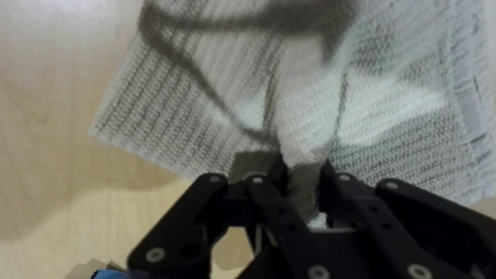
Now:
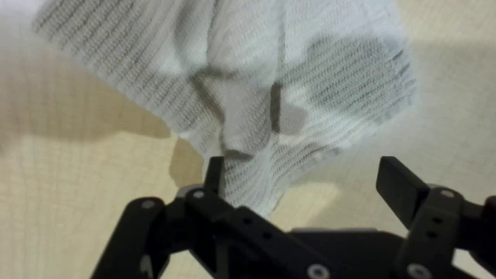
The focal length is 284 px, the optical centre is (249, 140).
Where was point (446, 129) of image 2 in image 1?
out of view
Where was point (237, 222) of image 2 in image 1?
on the gripper
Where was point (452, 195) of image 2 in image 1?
on the gripper
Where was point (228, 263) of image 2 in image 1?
on the gripper
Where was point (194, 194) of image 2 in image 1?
on the gripper
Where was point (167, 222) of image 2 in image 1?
on the gripper
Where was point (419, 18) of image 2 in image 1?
out of view
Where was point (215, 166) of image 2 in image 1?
on the gripper
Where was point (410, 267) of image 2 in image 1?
on the gripper
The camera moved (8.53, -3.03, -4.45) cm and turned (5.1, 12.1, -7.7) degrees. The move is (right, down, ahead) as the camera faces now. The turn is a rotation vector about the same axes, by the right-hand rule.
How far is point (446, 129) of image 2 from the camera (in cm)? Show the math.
Match in image 1: out of view, so can't triangulate
Depth by eye ≈ 24.2 cm
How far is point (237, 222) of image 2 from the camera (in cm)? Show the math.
Match in image 1: it moves with the camera, so can't triangulate
Depth by eye ≈ 9.1 cm
